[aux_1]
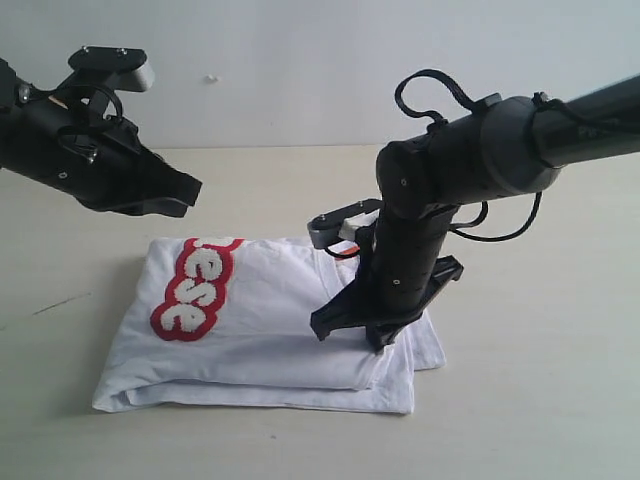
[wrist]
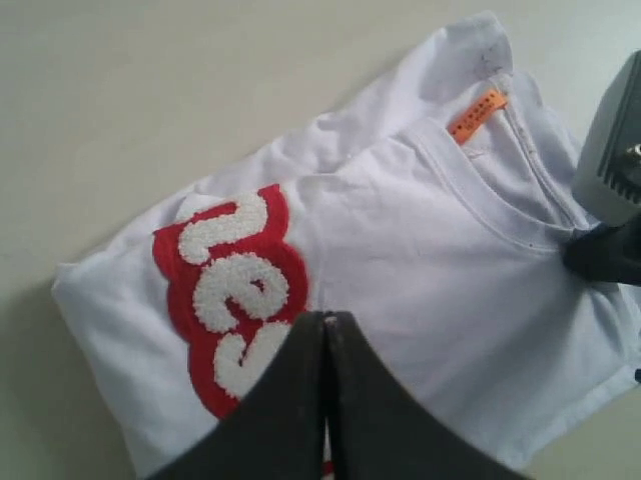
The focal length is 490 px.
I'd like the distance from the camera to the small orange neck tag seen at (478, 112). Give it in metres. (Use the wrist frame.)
0.308

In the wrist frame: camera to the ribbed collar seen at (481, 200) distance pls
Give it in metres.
0.296

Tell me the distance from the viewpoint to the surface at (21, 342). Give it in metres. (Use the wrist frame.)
0.265

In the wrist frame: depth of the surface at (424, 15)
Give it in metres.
0.366

